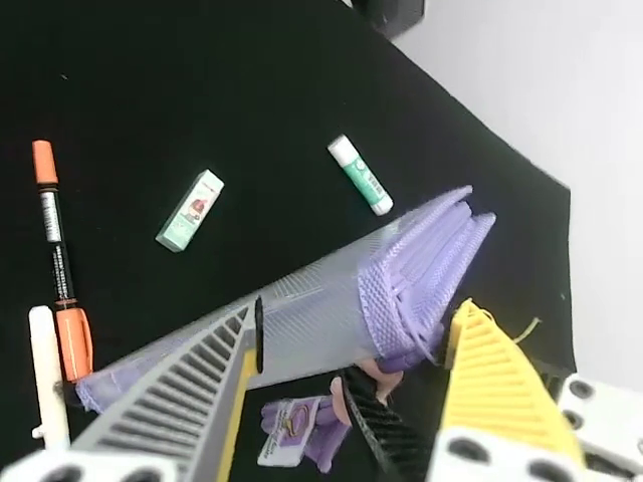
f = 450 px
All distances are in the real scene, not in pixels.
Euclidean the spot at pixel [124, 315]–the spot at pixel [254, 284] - 4.0 in
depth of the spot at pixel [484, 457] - 2.9 in
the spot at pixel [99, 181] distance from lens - 12.4 in
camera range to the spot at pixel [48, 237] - 11.2 in
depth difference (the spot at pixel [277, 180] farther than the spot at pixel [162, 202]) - 2.8 in
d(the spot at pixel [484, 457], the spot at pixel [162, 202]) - 12.1 in
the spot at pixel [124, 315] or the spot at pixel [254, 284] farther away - the spot at pixel [254, 284]
